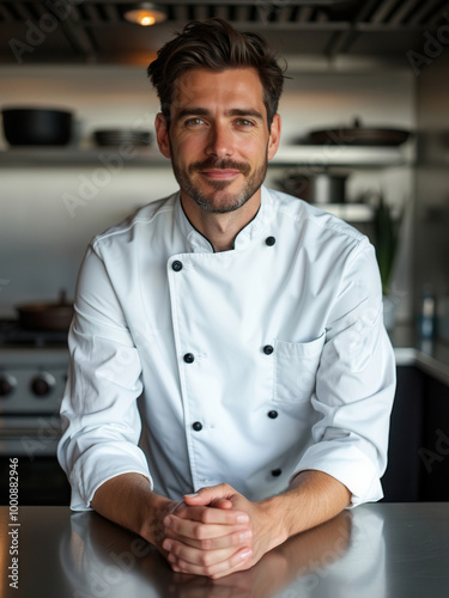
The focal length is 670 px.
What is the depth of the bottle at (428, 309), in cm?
239.1
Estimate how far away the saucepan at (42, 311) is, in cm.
231.4
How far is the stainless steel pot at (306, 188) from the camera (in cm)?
251.4
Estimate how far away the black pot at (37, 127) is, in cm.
247.1
